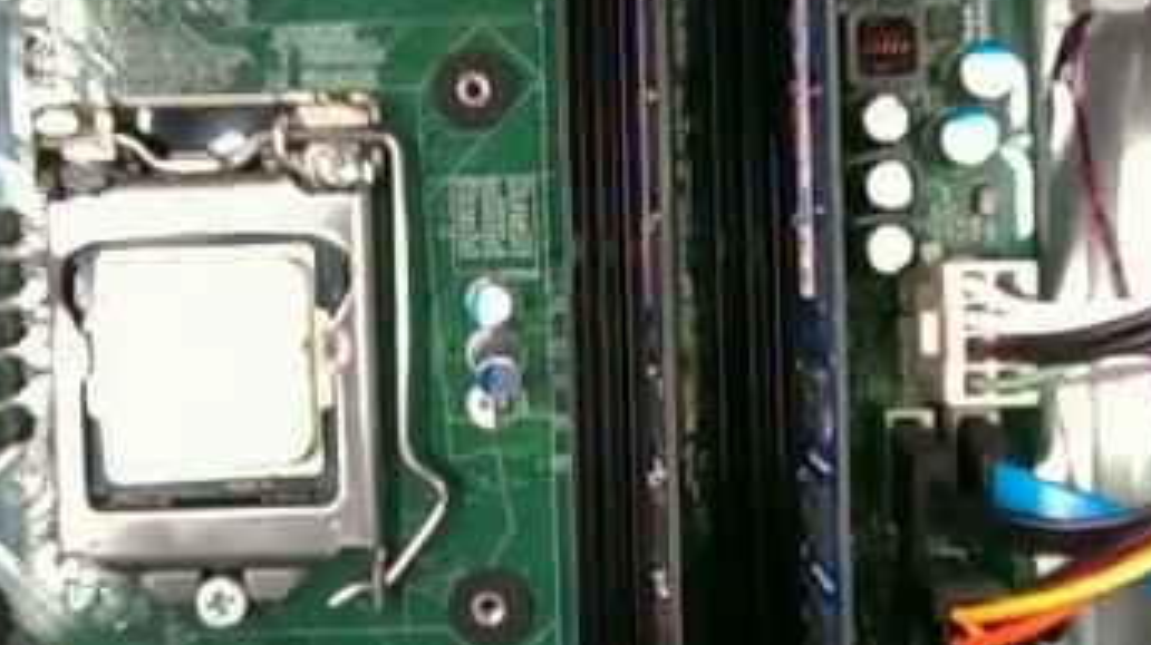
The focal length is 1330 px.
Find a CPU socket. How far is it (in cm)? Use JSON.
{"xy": [219, 289], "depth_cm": 18.5}
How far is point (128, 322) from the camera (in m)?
0.18
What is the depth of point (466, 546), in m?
0.19
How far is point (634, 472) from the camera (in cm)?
18.8
